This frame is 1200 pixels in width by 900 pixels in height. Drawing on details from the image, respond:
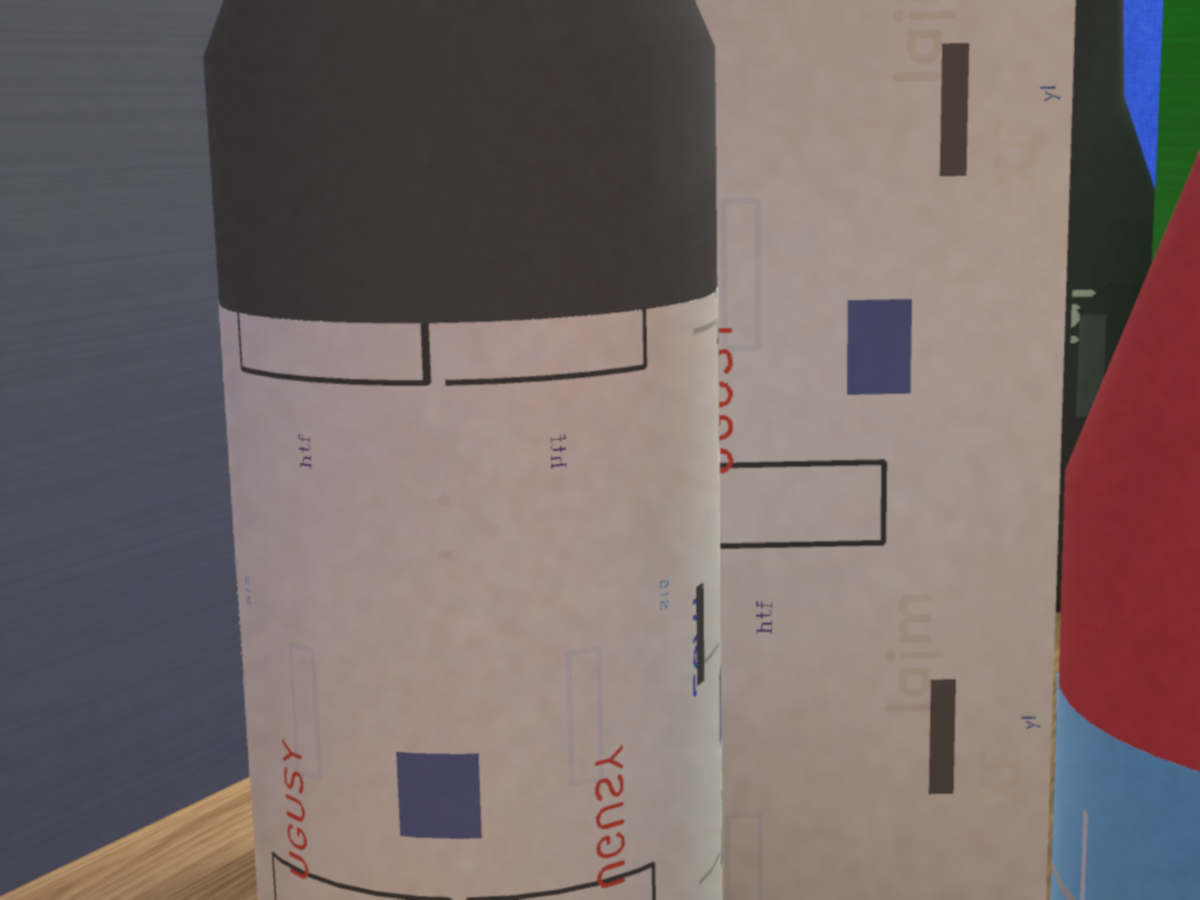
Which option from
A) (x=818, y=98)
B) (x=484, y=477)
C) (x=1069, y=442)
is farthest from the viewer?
(x=1069, y=442)

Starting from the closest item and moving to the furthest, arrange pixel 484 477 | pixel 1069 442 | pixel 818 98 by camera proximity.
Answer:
pixel 484 477 < pixel 818 98 < pixel 1069 442

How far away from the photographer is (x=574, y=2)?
22.4cm

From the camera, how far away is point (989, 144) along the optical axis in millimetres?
339

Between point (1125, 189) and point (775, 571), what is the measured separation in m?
0.28

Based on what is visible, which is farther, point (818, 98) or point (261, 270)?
point (818, 98)

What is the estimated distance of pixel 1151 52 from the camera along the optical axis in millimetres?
2975

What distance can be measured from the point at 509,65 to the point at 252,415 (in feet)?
0.21

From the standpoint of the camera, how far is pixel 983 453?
0.35m

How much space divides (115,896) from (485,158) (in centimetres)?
24.5

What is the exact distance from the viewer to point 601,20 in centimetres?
22.5

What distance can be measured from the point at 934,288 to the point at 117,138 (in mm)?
440

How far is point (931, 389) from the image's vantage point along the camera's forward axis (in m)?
0.35

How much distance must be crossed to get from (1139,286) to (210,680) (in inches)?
16.90

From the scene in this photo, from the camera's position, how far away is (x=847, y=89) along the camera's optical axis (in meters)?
0.34

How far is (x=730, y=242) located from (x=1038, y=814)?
0.14 m

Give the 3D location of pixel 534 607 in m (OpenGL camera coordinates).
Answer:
(-0.009, -0.022, -0.234)

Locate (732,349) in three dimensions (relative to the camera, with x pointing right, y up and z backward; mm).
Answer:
(27, 21, -348)

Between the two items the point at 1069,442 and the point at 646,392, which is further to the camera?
the point at 1069,442

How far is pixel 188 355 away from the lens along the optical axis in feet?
2.39

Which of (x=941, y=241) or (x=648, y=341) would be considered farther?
(x=941, y=241)

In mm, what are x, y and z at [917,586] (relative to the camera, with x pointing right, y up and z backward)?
(67, -29, -357)

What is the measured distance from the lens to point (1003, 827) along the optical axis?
36.8 cm
